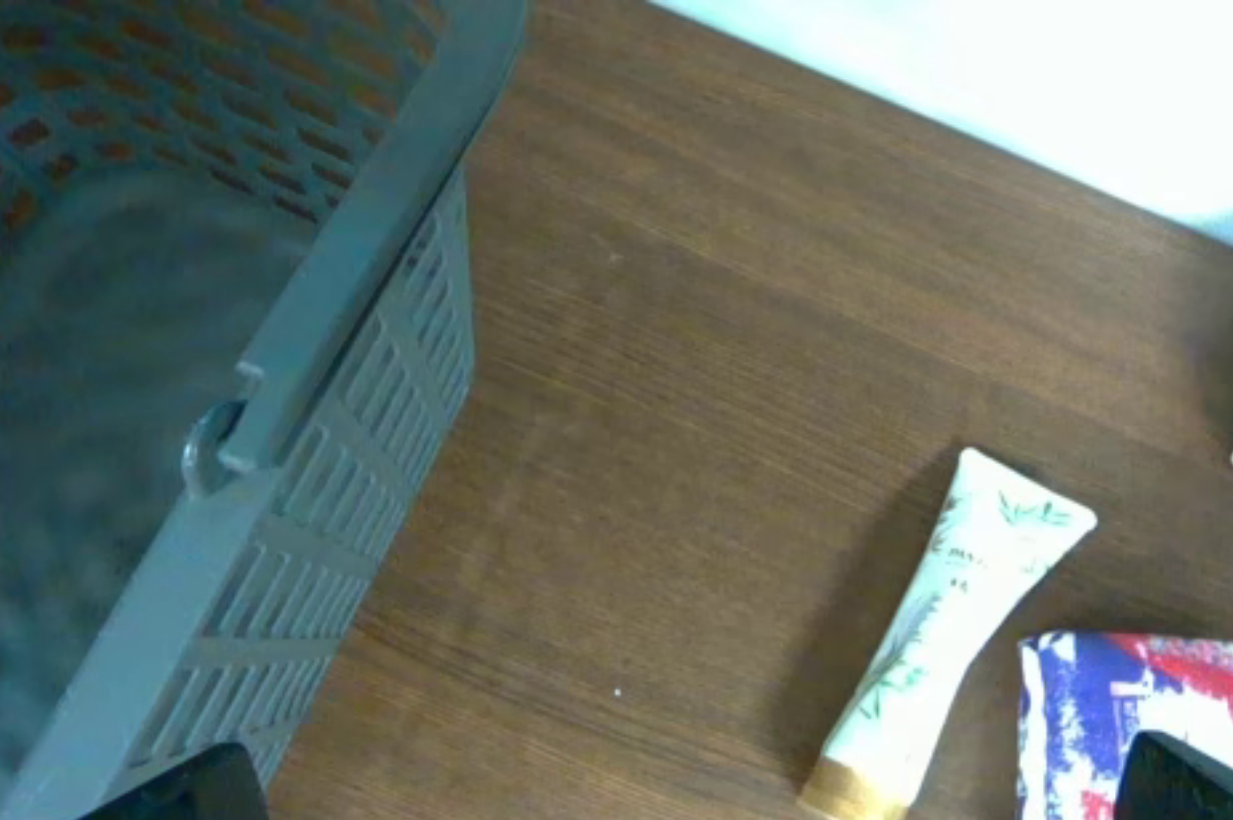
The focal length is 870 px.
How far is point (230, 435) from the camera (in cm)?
19.0
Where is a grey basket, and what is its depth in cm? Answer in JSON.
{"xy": [158, 267], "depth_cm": 46.2}
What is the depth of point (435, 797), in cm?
42.5
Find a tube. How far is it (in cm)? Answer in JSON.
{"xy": [1010, 523], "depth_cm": 45.6}
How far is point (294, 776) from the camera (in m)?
0.42
